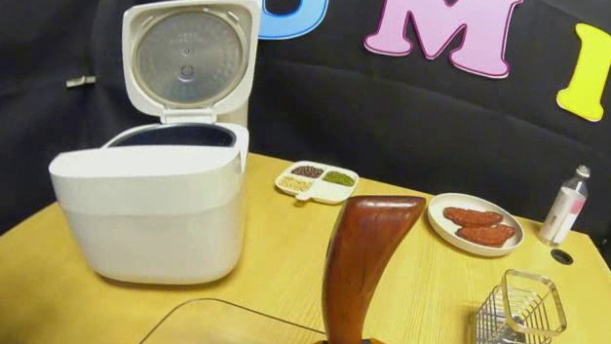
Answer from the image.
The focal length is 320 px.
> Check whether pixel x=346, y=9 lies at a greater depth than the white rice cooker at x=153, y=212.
Yes.
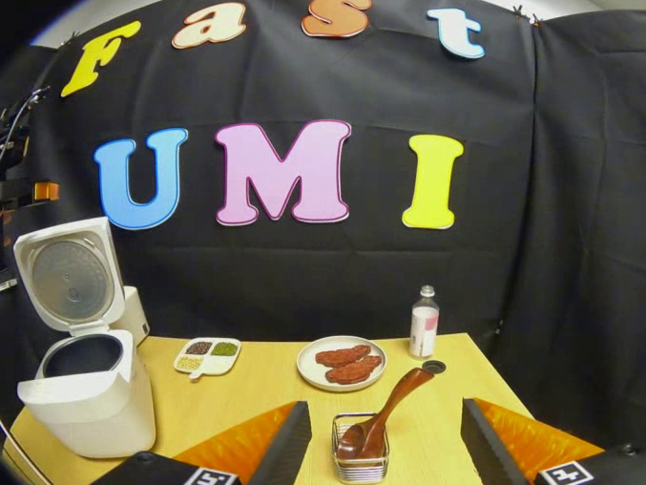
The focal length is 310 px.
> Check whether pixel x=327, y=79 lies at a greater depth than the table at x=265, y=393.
Yes.
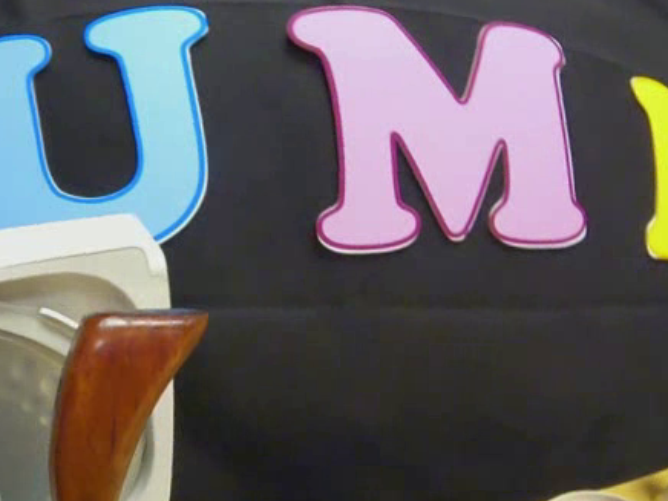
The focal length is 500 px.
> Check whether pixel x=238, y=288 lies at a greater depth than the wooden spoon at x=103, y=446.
Yes.
